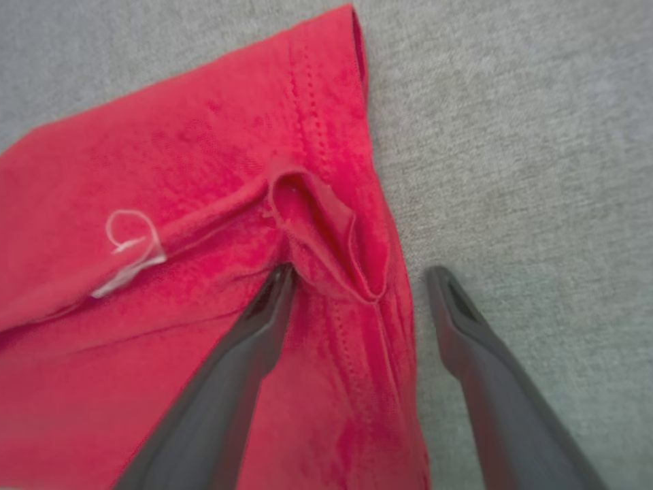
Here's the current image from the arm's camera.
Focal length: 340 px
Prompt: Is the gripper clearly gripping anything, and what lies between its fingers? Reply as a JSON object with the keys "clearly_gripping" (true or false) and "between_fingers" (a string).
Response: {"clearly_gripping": false, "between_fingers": "red cloth"}

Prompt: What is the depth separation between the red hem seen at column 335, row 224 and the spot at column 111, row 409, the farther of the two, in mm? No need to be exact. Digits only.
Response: 37

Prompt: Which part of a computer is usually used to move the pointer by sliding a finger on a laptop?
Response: The touchpad

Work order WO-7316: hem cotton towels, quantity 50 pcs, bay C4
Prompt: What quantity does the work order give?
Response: 50 pcs

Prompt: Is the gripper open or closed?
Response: Open

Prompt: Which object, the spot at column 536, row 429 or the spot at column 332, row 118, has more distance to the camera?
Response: spot at column 332, row 118

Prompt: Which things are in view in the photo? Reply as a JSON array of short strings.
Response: ["red cloth with stitched edges", "grey fabric surface", "two dark gripper fingers"]

